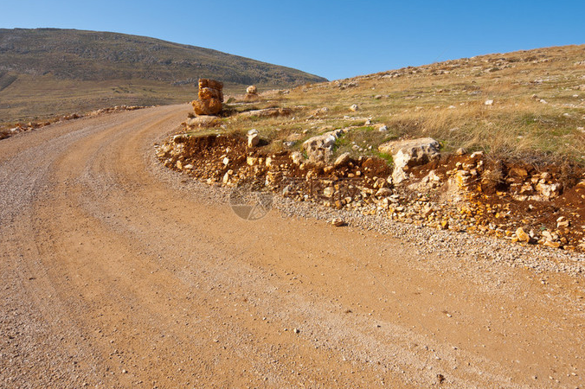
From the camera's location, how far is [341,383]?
342 cm

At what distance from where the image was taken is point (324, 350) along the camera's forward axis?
3.86 metres

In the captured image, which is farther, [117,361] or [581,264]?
[581,264]

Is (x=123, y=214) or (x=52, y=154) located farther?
(x=52, y=154)

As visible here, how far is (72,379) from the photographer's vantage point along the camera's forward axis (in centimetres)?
354

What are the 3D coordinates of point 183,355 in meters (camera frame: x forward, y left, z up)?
(3.81, 1.23, -1.82)

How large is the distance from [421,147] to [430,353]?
5.74m

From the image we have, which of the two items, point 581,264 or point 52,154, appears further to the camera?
point 52,154

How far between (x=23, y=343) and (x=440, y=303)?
17.2ft

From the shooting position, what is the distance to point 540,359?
3552 millimetres

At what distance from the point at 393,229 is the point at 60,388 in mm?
5569

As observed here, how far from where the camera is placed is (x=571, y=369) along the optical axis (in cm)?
339

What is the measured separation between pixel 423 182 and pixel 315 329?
4.89 metres

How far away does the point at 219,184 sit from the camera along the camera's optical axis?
9746 mm

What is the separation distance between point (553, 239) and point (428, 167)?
9.99ft

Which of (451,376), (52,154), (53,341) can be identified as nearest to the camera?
(451,376)

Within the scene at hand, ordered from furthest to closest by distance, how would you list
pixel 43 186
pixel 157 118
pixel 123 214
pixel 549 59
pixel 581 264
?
1. pixel 549 59
2. pixel 157 118
3. pixel 43 186
4. pixel 123 214
5. pixel 581 264

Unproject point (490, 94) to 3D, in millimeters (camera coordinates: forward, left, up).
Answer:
(16277, -9526, 4800)

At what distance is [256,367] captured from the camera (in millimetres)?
3635

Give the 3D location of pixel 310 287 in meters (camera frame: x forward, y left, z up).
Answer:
(5.06, -0.27, -1.40)

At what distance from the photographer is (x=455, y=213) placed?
267 inches

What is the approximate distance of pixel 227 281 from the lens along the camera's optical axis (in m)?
5.27

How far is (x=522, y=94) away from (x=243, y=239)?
49.4 feet
